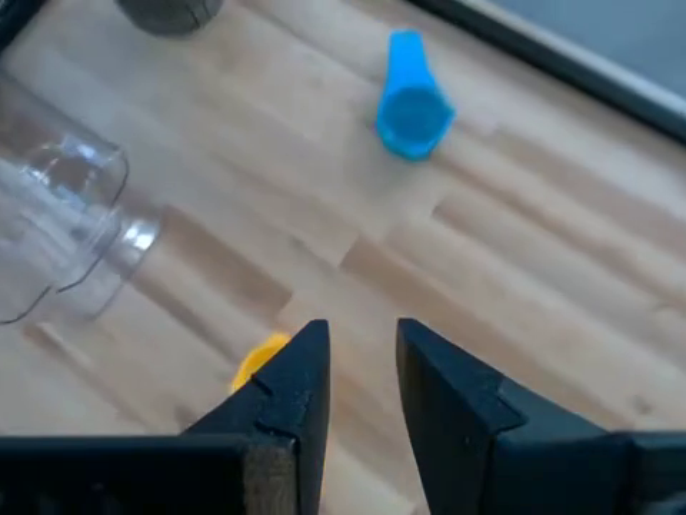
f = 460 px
> up or down in the picture so the gripper points at the light blue cup located at [415, 109]
Direction: up.
> What's the along-axis gap between the gripper tips and the light blue cup located at [415, 109]? In millimeters, please. No need to be exact.
368 mm in the pointing direction.
> The light blue cup located at [415, 109] sideways from the fingers: how far? In millimeters, please. No need to be exact.
About 76 mm to the right, I think.
